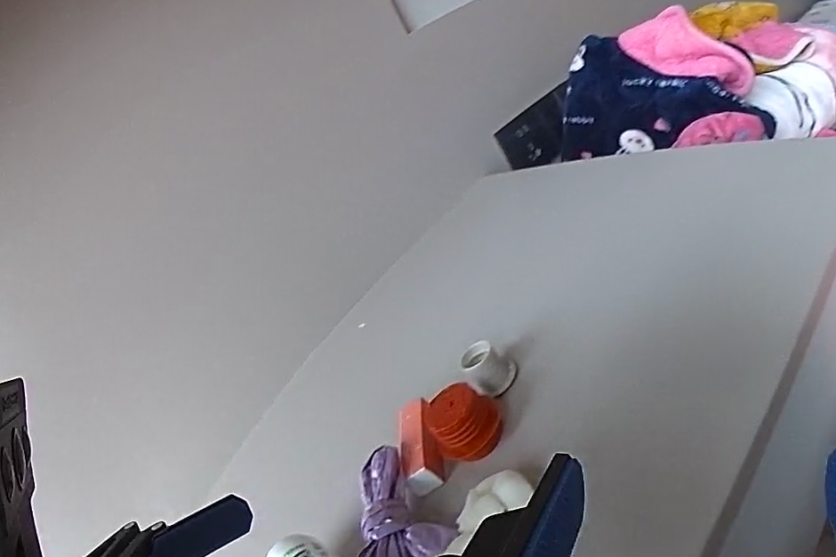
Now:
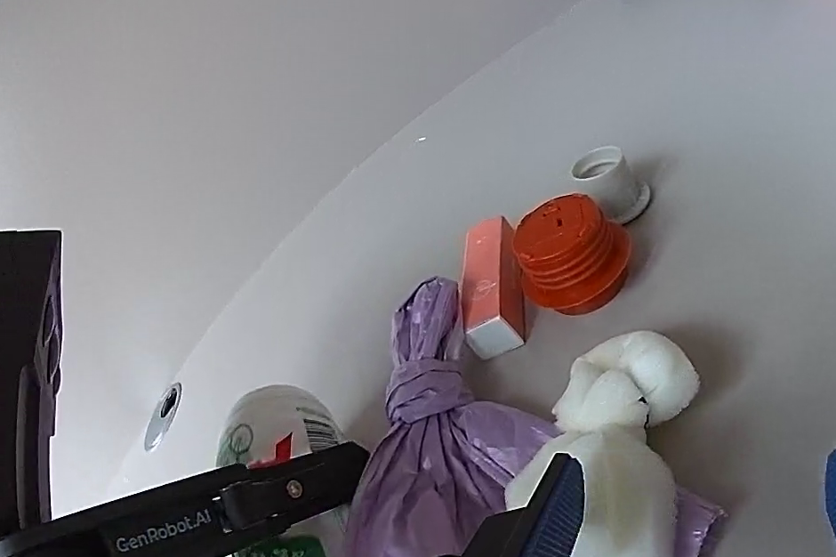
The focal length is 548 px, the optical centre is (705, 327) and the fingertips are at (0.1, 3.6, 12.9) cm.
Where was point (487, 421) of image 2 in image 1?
[424, 534]
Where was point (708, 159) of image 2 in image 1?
[565, 328]
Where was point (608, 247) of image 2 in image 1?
[484, 416]
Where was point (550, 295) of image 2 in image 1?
[453, 451]
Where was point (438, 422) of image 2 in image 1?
[395, 537]
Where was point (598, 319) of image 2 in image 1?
[485, 463]
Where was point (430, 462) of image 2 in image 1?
out of view
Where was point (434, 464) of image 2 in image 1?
out of view
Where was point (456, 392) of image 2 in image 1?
[404, 518]
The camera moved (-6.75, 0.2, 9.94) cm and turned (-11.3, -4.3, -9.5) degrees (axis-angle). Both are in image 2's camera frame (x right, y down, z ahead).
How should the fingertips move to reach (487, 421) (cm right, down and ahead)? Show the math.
In image 1: (424, 534)
Lens distortion: too large to triangulate
Depth by eye ~ 16.8 cm
Right of the camera ~ -7.1 cm
Down from the camera ~ 3.1 cm
From the fingertips = (right, down, depth) - fingertips = (-7.1, 3.1, 16.8) - (0.1, 3.6, 12.9) = (-7.2, -0.5, 3.9) cm
Between the fingers? no
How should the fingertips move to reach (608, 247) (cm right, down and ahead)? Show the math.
In image 1: (484, 416)
Lens distortion: too large to triangulate
Depth by eye ~ 19.6 cm
Right of the camera = (x - centre x) * depth / focal length = (608 - 705) * 19.6 / 548 = -3.5 cm
Down from the camera = (y - centre y) * depth / focal length = (247 - 327) * 19.6 / 548 = -2.9 cm
From the fingertips = (right, down, depth) - fingertips = (-3.5, -2.9, 19.6) - (0.1, 3.6, 12.9) = (-3.6, -6.5, 6.7) cm
Between the fingers? no
